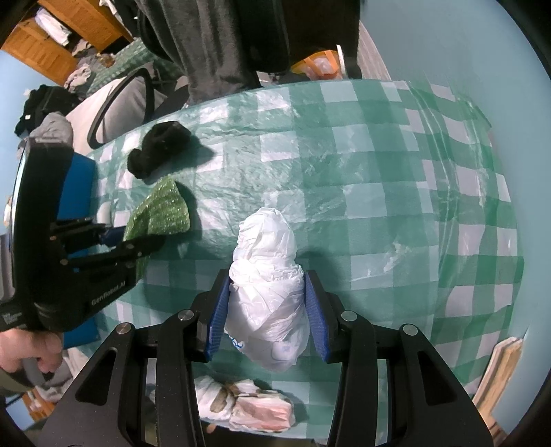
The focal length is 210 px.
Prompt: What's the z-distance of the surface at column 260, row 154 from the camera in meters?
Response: 0.192 m

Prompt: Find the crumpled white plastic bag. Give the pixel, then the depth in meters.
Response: column 269, row 275, 0.104 m

